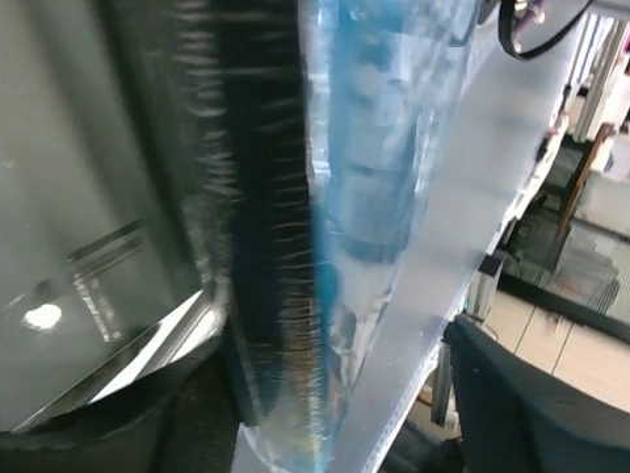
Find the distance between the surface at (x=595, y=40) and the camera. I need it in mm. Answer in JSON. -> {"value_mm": 812}
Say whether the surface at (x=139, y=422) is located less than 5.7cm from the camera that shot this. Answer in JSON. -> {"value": false}
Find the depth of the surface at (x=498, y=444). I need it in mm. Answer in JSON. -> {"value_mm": 96}
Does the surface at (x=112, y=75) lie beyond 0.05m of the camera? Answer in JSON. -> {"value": true}
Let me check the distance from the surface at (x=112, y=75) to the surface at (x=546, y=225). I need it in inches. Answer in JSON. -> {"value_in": 167.2}
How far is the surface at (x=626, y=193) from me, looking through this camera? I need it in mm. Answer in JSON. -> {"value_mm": 3948}
